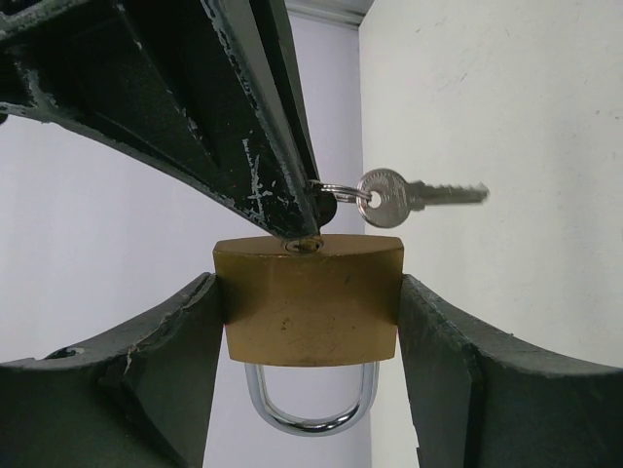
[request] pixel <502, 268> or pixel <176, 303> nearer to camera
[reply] pixel <176, 303>
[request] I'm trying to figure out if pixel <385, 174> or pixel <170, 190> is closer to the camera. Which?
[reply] pixel <385, 174>
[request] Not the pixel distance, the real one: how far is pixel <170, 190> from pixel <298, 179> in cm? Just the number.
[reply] 57.2
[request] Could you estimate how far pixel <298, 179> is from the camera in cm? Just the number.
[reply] 11.1
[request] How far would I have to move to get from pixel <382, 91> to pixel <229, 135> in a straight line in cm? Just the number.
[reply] 59.9
